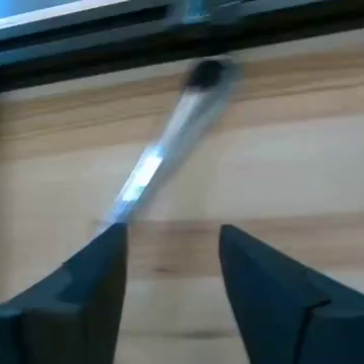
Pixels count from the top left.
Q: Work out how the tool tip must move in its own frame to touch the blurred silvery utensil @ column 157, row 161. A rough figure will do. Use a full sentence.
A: My fingers reach the blurred silvery utensil @ column 157, row 161 once I move 1 centimetre to the left, 1 centimetre up and 5 centimetres forward.
